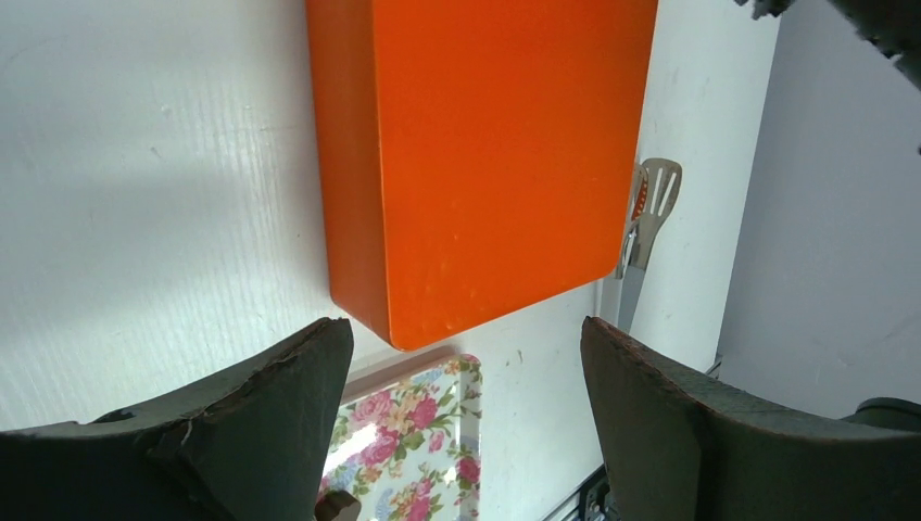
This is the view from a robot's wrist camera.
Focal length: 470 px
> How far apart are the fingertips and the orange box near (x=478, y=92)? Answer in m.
The orange box near (x=478, y=92) is located 0.129 meters from the end effector's fingertips.
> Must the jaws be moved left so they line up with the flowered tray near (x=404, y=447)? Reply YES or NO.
YES.
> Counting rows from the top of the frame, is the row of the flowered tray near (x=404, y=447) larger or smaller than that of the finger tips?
The row number is larger for the flowered tray near (x=404, y=447).
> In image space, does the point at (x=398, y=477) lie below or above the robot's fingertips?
In the picture, the point at (x=398, y=477) is below the robot's fingertips.
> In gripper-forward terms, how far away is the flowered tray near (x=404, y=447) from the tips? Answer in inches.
The axial distance from the jaws to the flowered tray near (x=404, y=447) is 1.5 inches.
